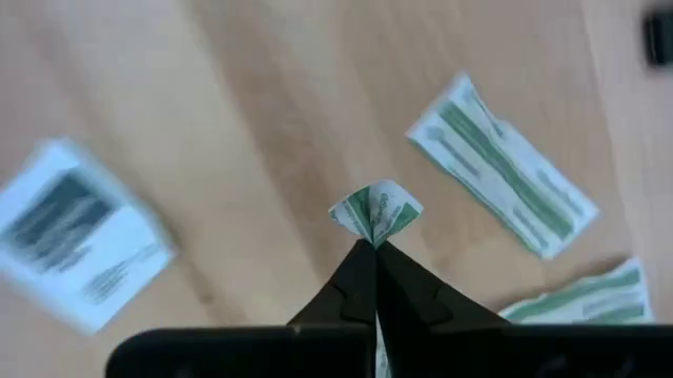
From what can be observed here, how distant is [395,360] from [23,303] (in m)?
0.135

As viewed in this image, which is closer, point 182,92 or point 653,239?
point 182,92

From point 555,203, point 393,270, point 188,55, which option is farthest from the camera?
point 555,203

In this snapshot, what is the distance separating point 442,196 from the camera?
0.459ft

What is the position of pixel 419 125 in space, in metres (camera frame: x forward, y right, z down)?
(0.133, 0.031, -0.026)

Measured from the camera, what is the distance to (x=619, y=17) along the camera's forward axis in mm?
136

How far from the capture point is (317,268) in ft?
0.452

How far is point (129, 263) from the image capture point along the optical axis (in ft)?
0.411

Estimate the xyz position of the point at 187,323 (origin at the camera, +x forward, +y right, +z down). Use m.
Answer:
(0.134, -0.060, 0.052)

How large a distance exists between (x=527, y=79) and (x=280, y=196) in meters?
0.109

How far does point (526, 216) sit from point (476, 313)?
0.104 m

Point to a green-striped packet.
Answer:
[375,211]

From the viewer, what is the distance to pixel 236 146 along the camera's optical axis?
124 mm

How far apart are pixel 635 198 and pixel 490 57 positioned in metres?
0.098

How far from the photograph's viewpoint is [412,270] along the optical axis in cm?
8.2

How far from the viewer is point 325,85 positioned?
125 mm

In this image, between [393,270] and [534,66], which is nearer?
[393,270]

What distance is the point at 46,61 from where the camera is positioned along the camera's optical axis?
11.0 cm
